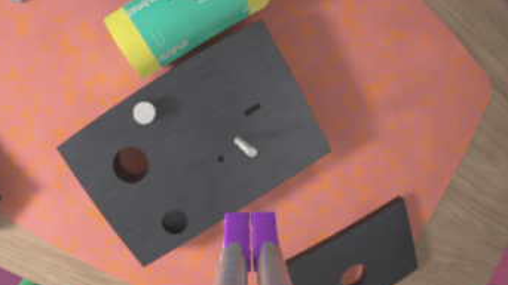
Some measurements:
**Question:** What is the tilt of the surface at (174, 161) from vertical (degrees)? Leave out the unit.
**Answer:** 90

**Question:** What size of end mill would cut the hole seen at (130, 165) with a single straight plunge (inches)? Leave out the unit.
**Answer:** 1.0

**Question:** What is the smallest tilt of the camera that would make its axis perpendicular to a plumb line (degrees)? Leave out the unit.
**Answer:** 75

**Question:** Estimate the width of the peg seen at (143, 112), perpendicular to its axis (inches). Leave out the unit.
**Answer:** 0.6

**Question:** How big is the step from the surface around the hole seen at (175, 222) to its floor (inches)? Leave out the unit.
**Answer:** 0.5

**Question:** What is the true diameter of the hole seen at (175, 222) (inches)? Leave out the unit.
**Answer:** 0.8

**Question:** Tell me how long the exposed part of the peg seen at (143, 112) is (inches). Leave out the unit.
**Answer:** 0.3

